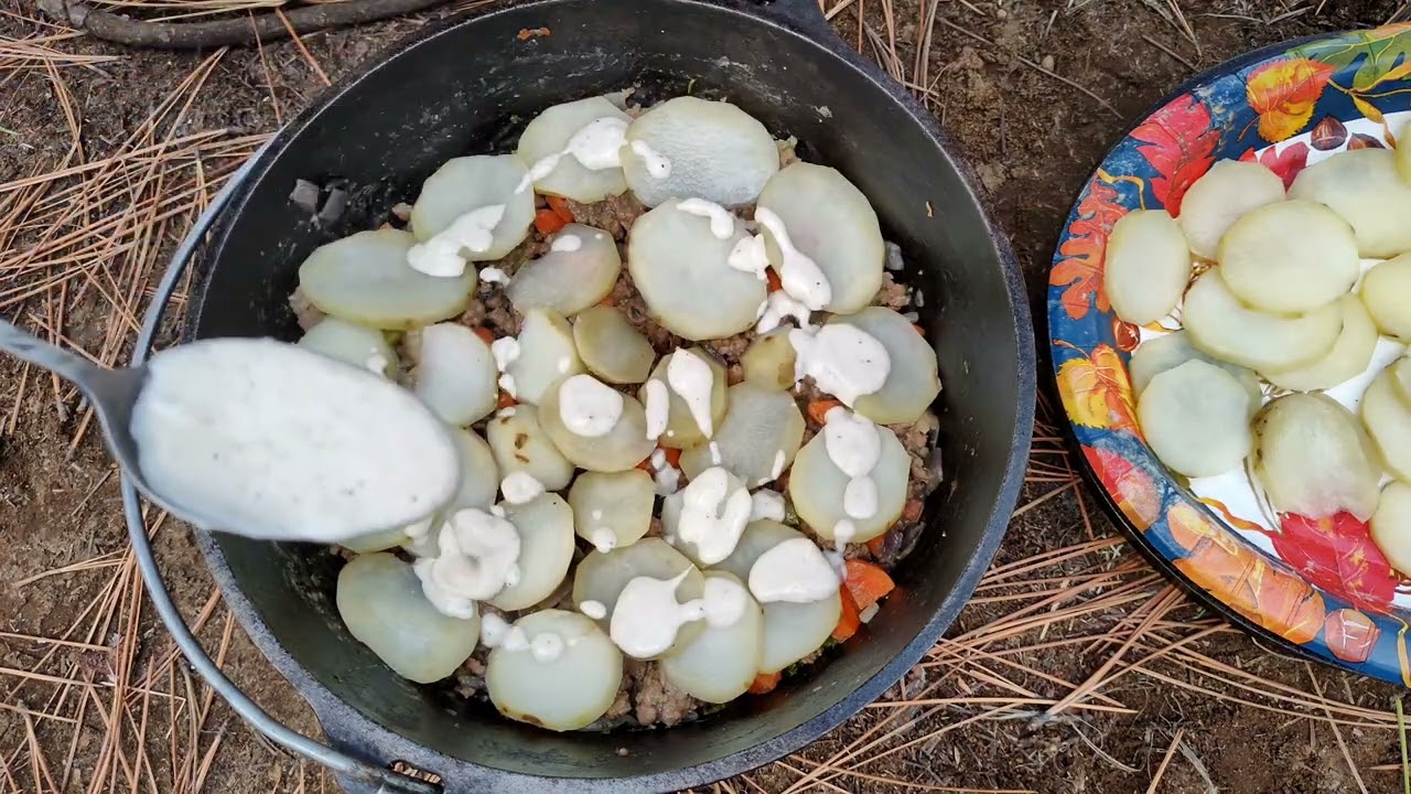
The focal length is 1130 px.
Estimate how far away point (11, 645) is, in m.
0.524
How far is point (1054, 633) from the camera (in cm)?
51.9
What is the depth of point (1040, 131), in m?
0.554
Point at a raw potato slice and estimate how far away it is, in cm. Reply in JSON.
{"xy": [379, 282], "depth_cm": 43.1}
